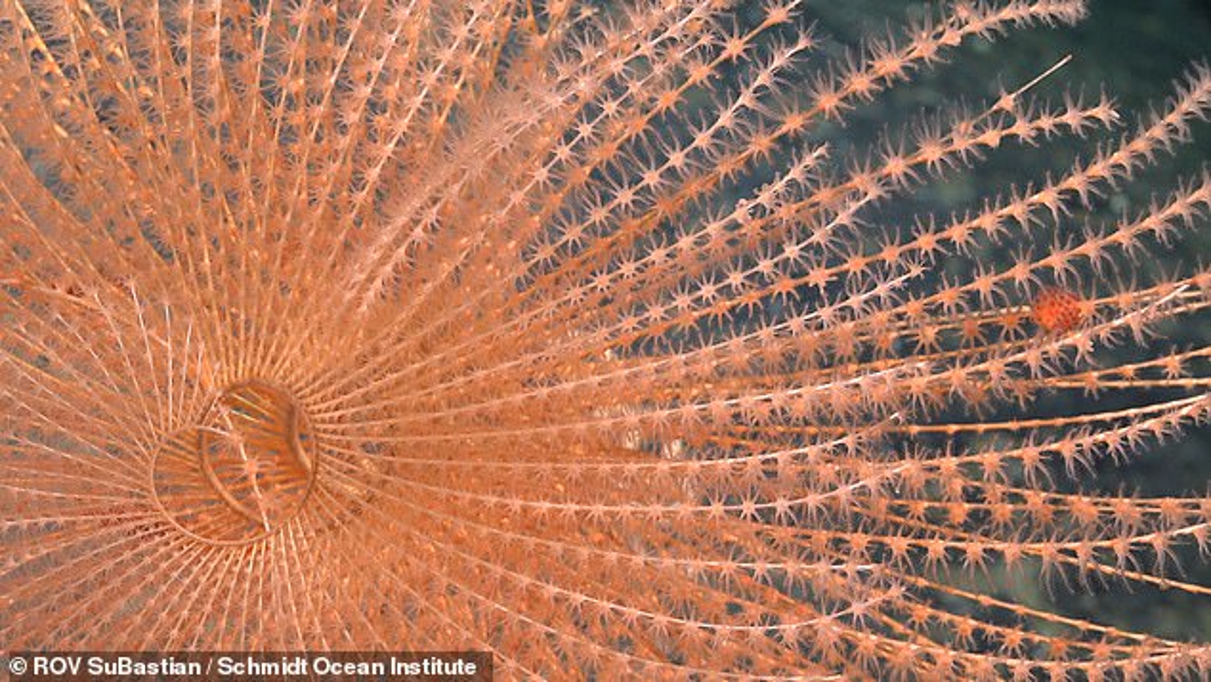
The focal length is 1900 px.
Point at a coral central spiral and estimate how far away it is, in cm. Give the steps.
Position in the image: (237, 467)
Opposite edges: (174, 524), (300, 409)
Size in the image = sqrt((300 - 174)^2 + (524 - 409)^2) = 171 px
Actual size: about 9.0 cm
Depth = focal length * actual size / size in the image = 1900 * 9.0 / 171 = 100.0 cm
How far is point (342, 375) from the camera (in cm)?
95.6
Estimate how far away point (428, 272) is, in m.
0.984
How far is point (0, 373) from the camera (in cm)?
97.0
